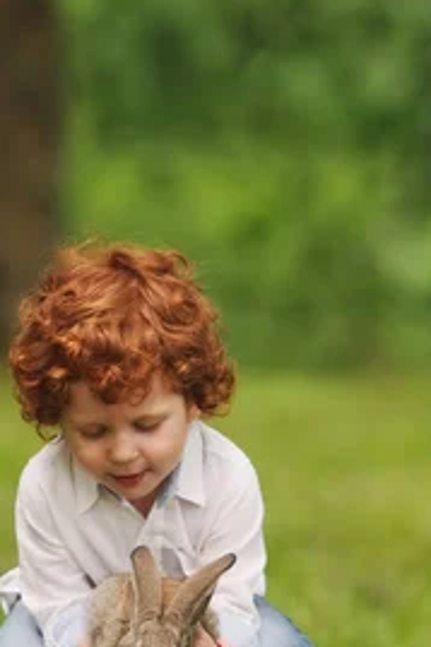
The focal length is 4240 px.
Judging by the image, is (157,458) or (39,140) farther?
(39,140)

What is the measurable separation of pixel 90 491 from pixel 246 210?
48.3m

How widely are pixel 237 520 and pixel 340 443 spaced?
15.4 m

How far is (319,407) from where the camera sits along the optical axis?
27478 mm

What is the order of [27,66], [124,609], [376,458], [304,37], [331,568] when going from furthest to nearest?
[304,37]
[27,66]
[376,458]
[331,568]
[124,609]

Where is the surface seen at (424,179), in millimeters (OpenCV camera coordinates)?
(1896, -1307, 38501)

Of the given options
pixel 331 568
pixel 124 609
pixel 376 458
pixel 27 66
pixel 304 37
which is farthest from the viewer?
pixel 304 37

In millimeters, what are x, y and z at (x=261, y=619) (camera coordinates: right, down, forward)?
(87, 563, 8051)

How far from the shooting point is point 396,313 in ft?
176

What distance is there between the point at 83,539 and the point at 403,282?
44.3 metres

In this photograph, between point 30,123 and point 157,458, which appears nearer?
point 157,458

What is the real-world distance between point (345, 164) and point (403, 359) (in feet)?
21.2

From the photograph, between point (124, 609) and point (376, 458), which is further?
point (376, 458)

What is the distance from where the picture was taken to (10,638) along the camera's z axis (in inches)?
316

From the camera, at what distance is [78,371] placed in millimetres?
7557

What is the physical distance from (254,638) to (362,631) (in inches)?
216

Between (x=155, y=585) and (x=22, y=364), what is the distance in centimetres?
74

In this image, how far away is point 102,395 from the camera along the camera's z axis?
756 centimetres

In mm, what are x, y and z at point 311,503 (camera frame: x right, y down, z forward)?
(427, 800, 18805)

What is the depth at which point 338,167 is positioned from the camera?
56220 mm

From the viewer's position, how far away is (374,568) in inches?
622

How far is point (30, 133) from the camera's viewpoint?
34019 millimetres

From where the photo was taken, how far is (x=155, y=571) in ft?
23.5
